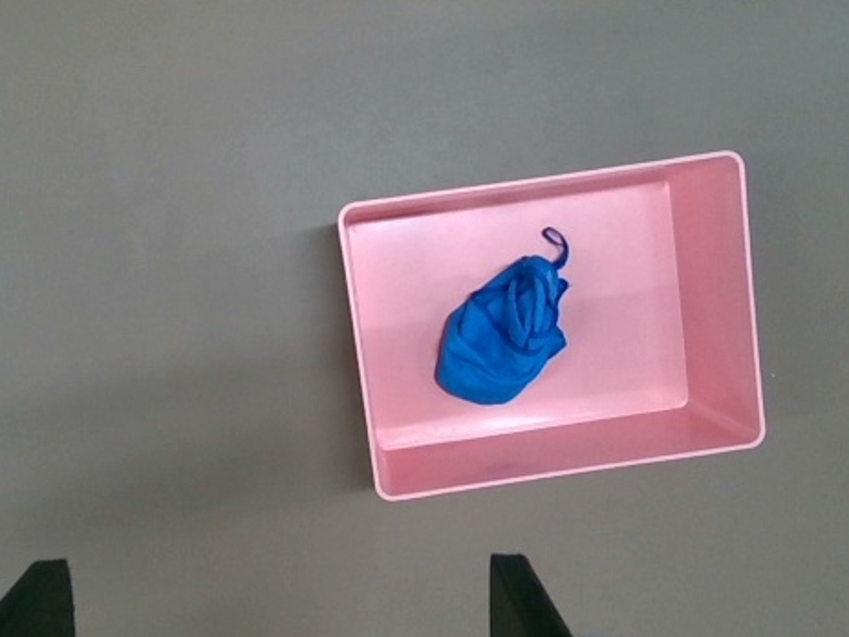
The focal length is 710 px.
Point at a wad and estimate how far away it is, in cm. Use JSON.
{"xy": [504, 330], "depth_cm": 63.1}
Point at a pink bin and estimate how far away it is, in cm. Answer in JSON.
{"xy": [542, 469], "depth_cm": 58.7}
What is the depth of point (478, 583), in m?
0.689
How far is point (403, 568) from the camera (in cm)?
68.6
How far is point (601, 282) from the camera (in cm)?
65.7
